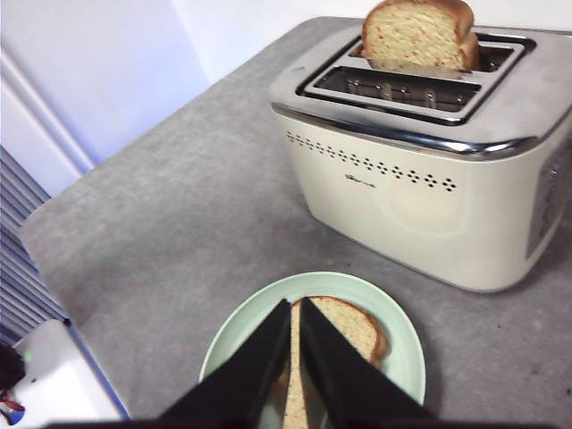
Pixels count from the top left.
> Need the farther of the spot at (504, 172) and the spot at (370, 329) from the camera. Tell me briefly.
The spot at (370, 329).
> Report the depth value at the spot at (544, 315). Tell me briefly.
Roughly 34.5 centimeters from the viewpoint.
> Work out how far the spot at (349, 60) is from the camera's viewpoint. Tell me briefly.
It's 37.4 centimeters away.
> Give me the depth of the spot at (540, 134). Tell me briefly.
Roughly 24.8 centimeters.
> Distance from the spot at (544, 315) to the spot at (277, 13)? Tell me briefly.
Approximately 81.6 centimeters.
